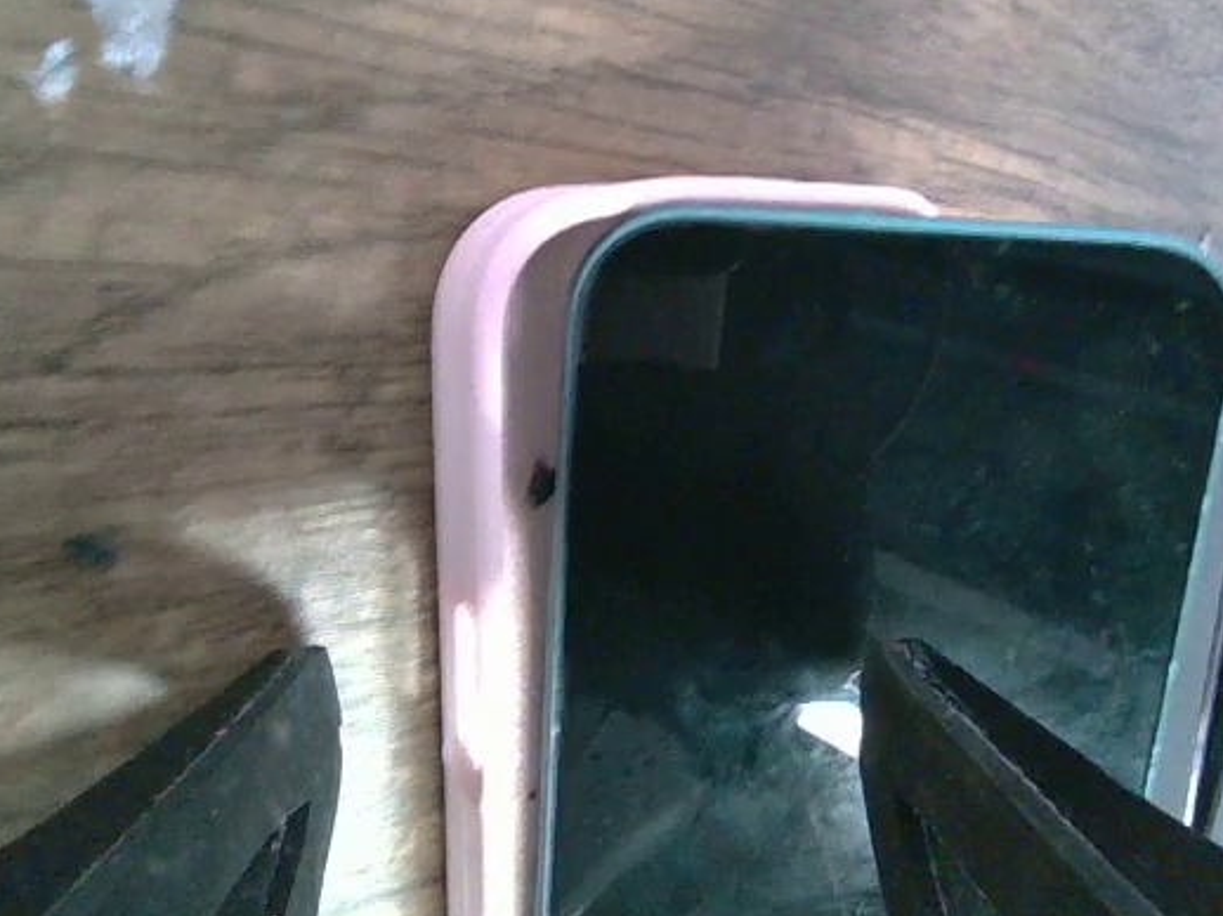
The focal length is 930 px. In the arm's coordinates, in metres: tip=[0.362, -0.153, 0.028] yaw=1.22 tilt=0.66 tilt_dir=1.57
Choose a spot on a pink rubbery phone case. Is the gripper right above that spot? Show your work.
Pink rubbery phone case: pixel (506, 277)
Spot straight below the gripper: (561, 670)
Offset right in the image ≈ -0.003 m
Offset up in the image ≈ 0.043 m
Image right, in the arm's axes = (cos(yaw), sin(yaw)) = (cos(1.22), sin(1.22)) = (0.344, 0.939)
Image up, in the arm's axes = (-sin(yaw), cos(yaw)) = (-0.939, 0.344)
Move = offset right · image right + offset up · image up = -0.003 · (0.344, 0.939) + 0.043 · (-0.939, 0.344) = (-0.041, 0.012) m
Goal = tip + move = (0.362, -0.153) + (-0.041, 0.012) = (0.321, -0.141) m
Length of the move = √((-0.041)² + 0.012²) = 0.043 m
Lined up (within 0.02 m)? 0.043 ≥ 0.02, so no
